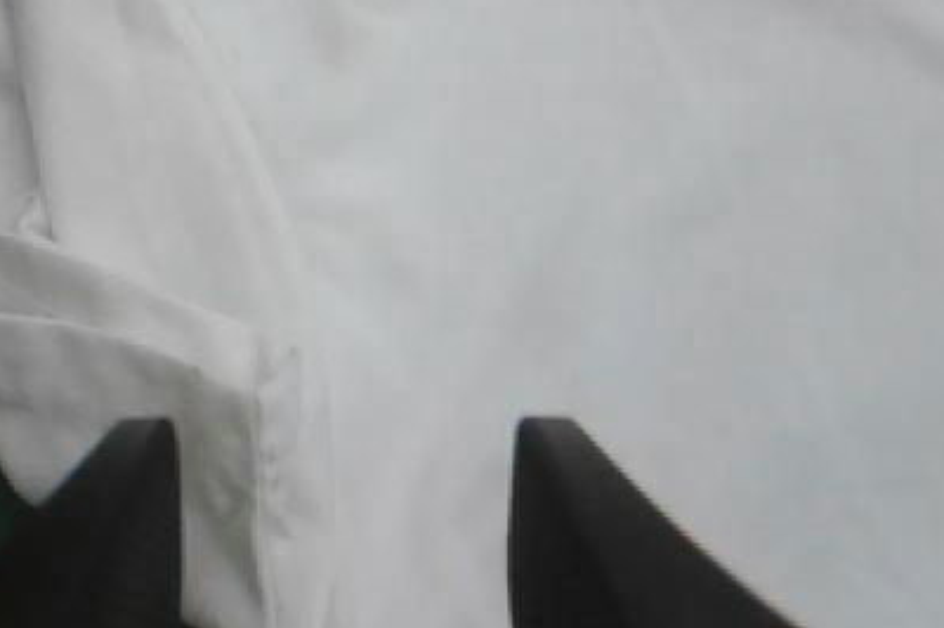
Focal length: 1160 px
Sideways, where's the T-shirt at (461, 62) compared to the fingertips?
Right by 3.0 cm
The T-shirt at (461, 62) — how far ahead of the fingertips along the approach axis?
Approximately 19.3 cm
